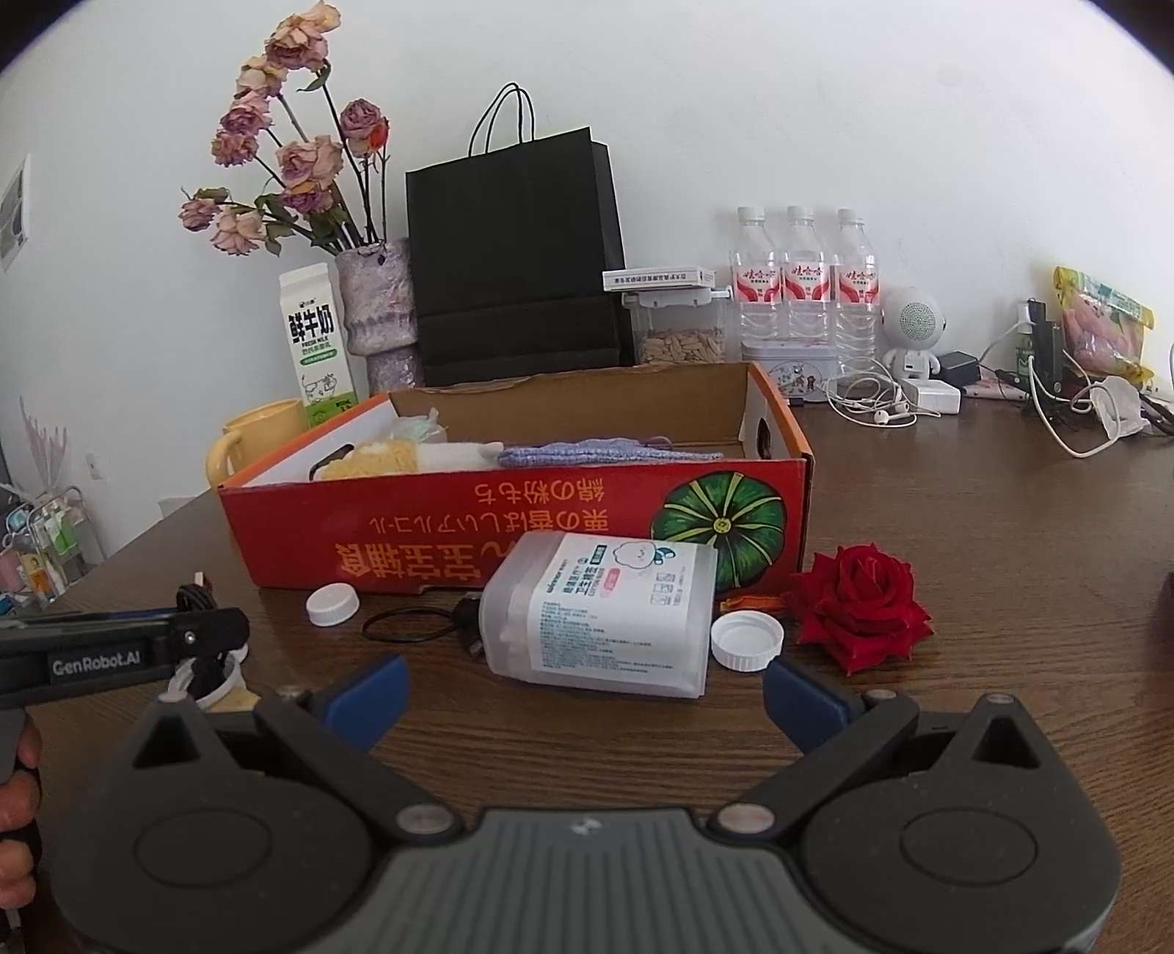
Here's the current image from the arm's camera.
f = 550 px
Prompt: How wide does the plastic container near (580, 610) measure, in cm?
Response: 8

